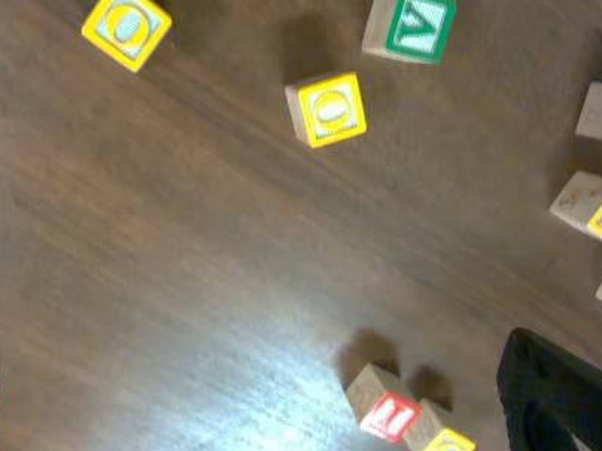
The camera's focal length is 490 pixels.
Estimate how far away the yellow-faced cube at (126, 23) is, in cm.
21.4
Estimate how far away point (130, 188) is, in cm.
27.1
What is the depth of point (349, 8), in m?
0.258
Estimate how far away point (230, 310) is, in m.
0.301
